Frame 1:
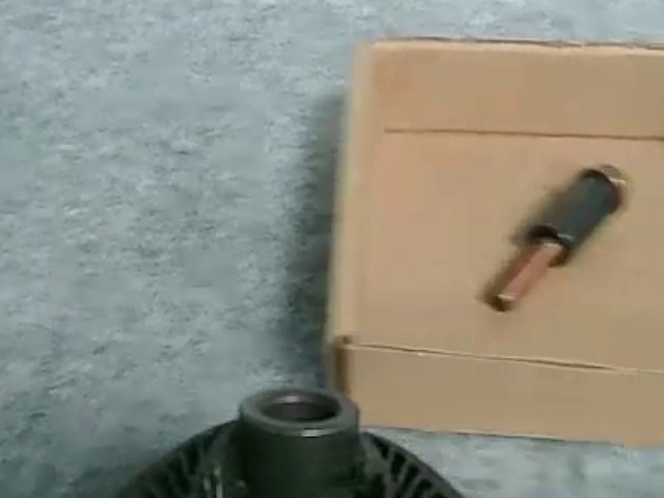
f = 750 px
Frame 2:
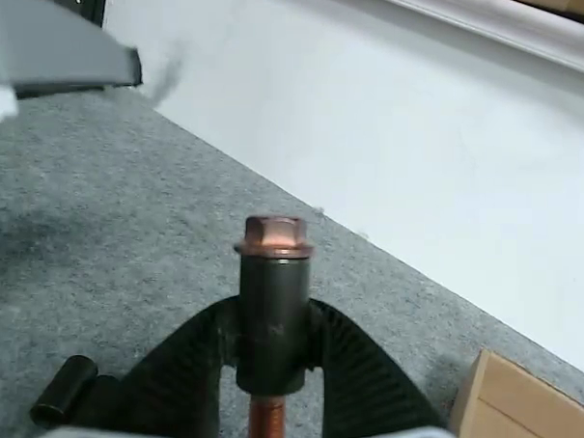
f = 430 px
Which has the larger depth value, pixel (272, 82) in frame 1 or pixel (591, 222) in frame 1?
My answer is pixel (272, 82) in frame 1.
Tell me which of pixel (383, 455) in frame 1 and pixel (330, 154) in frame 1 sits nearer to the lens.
Pixel (383, 455) in frame 1.
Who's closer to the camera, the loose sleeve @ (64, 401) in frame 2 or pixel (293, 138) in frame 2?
The nearer one is the loose sleeve @ (64, 401) in frame 2.
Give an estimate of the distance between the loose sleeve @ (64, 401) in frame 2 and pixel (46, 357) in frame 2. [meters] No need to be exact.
Looks like 0.04 meters.
